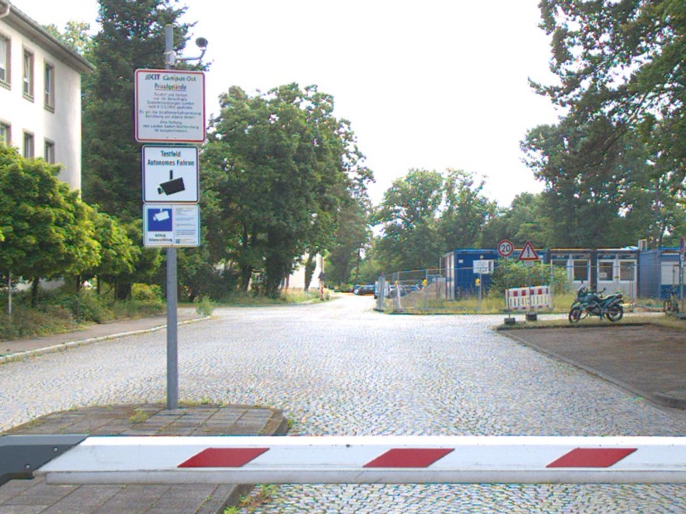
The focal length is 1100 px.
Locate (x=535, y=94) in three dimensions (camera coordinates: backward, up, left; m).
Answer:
(-45.52, 6.41, -7.99)

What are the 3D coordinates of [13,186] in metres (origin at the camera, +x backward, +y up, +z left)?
(-30.18, 1.82, 8.87)

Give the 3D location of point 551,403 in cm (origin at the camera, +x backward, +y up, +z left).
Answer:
(-1512, -194, -290)

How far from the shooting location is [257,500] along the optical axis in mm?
7793

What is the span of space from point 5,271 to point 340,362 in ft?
49.0

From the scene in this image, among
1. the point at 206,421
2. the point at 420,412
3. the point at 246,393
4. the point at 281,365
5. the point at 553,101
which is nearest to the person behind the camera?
the point at 206,421

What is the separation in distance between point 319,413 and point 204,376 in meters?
5.51

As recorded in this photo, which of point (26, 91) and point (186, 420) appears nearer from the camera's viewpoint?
point (186, 420)

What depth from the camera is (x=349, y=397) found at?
15.3 m

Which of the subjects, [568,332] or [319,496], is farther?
[568,332]

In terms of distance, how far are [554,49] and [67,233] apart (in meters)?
19.0

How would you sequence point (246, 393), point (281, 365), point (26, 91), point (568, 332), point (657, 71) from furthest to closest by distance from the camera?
point (26, 91), point (568, 332), point (657, 71), point (281, 365), point (246, 393)

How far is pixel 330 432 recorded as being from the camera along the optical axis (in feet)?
37.6

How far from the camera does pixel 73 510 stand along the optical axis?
6706 mm

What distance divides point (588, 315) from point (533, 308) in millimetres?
7448

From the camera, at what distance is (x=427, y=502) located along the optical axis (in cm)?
799

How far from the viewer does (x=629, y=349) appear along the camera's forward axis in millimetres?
25945

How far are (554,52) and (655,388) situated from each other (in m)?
24.6

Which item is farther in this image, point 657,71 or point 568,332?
point 568,332

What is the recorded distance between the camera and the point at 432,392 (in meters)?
16.3

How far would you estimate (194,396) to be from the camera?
1479 centimetres

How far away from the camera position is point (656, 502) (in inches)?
320

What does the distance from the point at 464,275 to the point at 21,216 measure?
3120 cm
